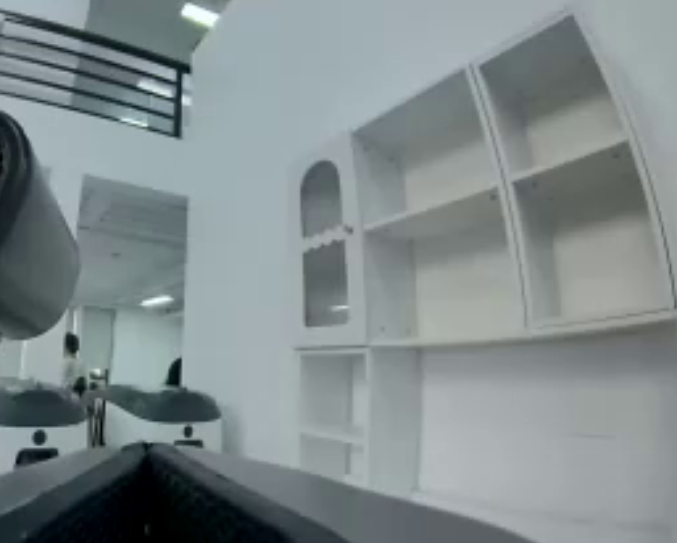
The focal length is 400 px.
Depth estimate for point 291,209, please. 146.5 centimeters
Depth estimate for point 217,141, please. 241.3 centimeters
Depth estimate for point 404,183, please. 142.9 centimeters
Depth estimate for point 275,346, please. 173.4 centimeters
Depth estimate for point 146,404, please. 166.9 centimeters
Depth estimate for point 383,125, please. 129.2 centimeters
